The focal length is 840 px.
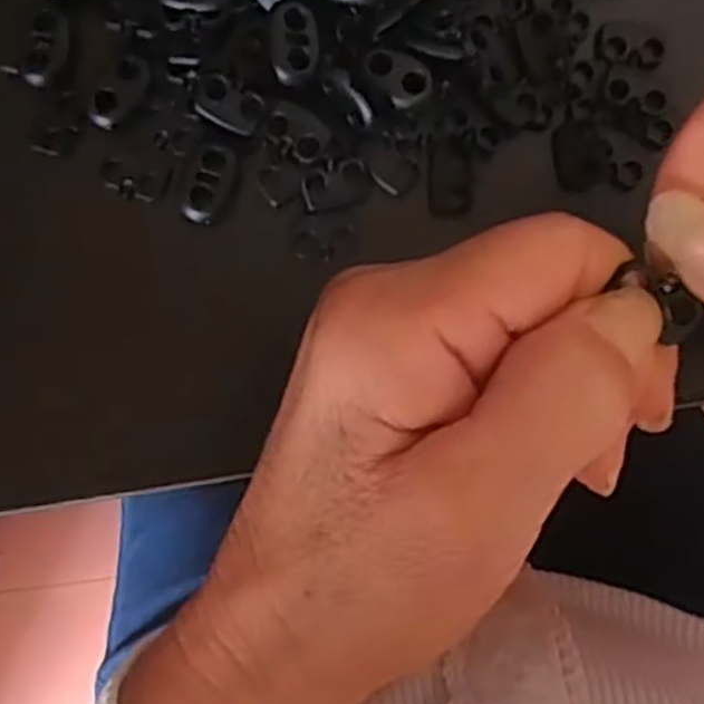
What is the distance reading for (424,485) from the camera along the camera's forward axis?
0.471ft

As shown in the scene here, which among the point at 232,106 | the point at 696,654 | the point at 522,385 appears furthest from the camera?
the point at 696,654

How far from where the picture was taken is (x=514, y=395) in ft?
0.476

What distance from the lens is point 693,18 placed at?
234mm

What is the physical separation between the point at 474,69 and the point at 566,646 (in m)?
0.217

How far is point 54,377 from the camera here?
567 millimetres

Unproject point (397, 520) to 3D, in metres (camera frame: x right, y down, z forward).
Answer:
(0.008, 0.029, 0.145)

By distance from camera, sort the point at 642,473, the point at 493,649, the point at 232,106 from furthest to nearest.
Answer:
the point at 642,473 > the point at 493,649 > the point at 232,106

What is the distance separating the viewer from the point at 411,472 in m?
0.145

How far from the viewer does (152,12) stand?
0.213 metres

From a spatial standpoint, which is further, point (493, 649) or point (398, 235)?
point (493, 649)

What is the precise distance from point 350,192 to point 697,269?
0.097 meters

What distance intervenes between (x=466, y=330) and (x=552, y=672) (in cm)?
20.4

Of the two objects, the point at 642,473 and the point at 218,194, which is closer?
the point at 218,194

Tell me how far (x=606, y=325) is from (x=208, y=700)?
10.6cm

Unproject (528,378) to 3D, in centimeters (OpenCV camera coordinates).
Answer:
(3.0, 0.5, 14.6)

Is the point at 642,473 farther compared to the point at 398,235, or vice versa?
the point at 642,473

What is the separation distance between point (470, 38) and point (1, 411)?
0.434m

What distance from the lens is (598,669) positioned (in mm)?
317

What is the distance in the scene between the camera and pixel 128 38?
214 millimetres

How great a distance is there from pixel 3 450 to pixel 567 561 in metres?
0.362

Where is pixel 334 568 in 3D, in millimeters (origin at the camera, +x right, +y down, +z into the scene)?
(-3, 39, 152)

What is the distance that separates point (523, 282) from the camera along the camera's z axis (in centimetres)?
15.2
